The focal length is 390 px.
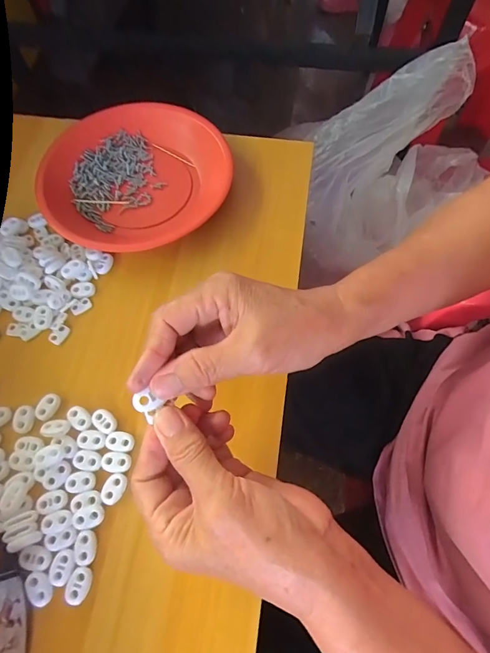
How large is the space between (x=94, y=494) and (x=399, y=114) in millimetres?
544

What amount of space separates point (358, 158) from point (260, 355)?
416mm

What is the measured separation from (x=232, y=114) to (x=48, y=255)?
104.6 cm

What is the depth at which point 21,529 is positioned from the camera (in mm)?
277

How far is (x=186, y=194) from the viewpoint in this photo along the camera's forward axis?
0.411 m

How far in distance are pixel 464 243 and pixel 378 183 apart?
336 millimetres

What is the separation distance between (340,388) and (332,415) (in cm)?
3.3

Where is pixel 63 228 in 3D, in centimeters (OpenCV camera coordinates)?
(-17.2, -9.2, 36.6)

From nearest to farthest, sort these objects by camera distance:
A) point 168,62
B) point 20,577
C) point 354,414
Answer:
point 20,577
point 354,414
point 168,62

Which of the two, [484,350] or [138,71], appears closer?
[484,350]

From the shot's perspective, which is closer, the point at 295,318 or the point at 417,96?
the point at 295,318

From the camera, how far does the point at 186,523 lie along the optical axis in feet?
0.694

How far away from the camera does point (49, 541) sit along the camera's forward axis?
0.912 feet

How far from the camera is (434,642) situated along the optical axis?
0.675 ft

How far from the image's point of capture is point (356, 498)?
18.64 inches

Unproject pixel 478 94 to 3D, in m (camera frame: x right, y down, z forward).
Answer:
(0.628, -0.624, 1.039)

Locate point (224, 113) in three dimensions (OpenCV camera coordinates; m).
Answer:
(-0.066, -0.670, 1.217)

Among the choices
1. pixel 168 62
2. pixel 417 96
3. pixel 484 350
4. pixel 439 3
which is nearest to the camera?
pixel 484 350

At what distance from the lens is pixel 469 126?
3.798 feet

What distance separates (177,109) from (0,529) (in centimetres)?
42.7

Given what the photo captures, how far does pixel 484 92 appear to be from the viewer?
1.032 metres

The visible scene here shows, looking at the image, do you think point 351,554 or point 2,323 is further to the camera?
point 2,323

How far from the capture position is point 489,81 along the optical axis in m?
0.995
